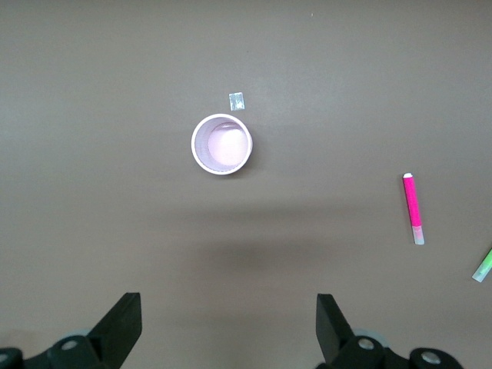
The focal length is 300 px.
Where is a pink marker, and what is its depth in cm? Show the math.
Position in the image: (410, 192)
Edge pixels: (407, 173), (420, 244)
Size in pixels = sqrt((420 - 407)^2 + (244 - 173)^2) = 72 px
True size: about 13.3 cm
Distance from the camera = focal length * true size / size in pixels = 300 * 13.3 / 72 = 55.4 cm
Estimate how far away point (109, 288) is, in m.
0.592
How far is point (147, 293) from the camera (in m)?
0.588
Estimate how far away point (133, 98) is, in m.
0.535
